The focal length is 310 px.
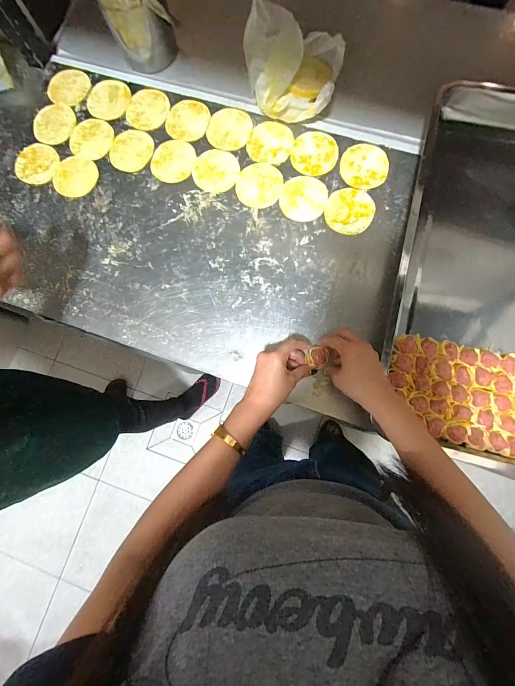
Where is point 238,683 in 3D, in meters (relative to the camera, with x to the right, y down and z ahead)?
(-0.008, 0.153, 0.139)

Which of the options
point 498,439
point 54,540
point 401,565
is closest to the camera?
point 401,565

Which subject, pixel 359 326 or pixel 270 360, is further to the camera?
pixel 359 326

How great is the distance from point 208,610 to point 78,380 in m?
1.50

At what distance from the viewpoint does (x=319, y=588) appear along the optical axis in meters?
0.17

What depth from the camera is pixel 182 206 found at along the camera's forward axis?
1.844 feet

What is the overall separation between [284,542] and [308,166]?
1.896 feet

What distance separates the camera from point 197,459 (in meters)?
0.38

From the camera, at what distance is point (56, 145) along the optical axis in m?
0.59

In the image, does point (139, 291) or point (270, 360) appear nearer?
point (270, 360)

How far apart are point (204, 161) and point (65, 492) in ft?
4.46

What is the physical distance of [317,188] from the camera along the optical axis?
1.810 feet

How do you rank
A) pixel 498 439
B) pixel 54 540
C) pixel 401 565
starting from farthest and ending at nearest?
1. pixel 54 540
2. pixel 498 439
3. pixel 401 565

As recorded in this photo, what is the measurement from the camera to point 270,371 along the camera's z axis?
1.424 ft

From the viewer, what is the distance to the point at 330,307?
0.52 metres

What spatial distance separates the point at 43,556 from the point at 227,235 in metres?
1.50

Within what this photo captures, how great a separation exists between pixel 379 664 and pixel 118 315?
1.747 ft

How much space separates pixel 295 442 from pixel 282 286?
2.924 feet

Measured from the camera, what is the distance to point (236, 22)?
59.1 centimetres

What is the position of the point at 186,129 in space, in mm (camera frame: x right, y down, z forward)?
(-133, -399, 581)

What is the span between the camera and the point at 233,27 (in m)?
0.60

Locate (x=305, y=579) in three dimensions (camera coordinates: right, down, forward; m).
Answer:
(0.027, 0.134, 0.176)
